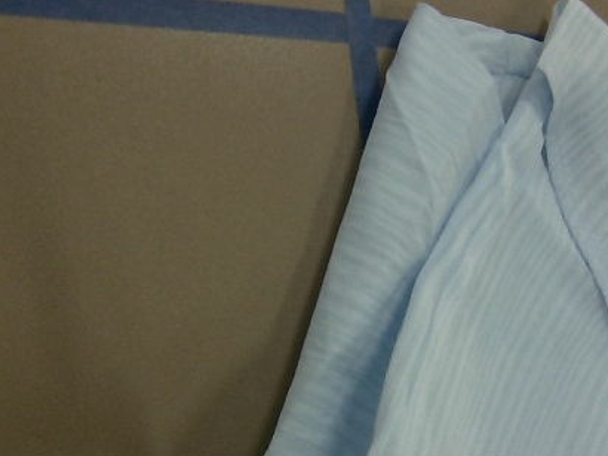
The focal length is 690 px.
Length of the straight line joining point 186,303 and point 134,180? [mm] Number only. 36
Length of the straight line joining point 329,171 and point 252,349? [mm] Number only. 59
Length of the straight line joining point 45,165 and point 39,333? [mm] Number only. 42
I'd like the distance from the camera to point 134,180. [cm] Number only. 18.7
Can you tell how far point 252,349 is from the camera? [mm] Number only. 191
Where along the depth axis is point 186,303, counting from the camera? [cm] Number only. 18.6
